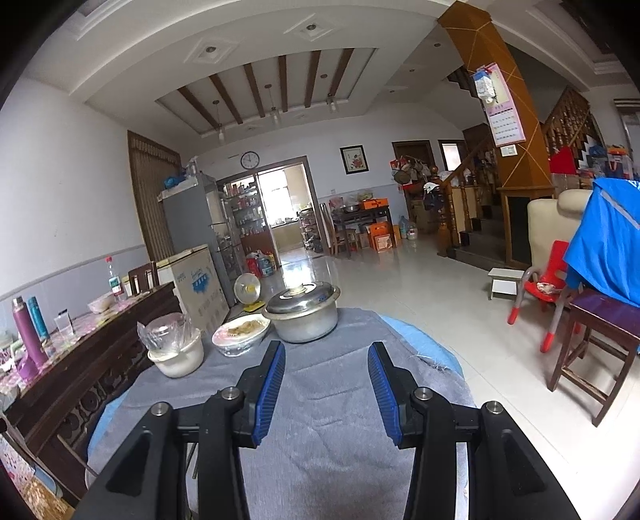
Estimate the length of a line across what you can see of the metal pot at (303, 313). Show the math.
Actual span ≈ 14.4 cm
Edges: (297, 287), (311, 340)
Span in pixels = √((311 − 297)² + (340 − 287)²) = 55 px
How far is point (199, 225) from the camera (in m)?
2.733
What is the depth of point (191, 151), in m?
3.515
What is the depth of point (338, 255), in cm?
451.8
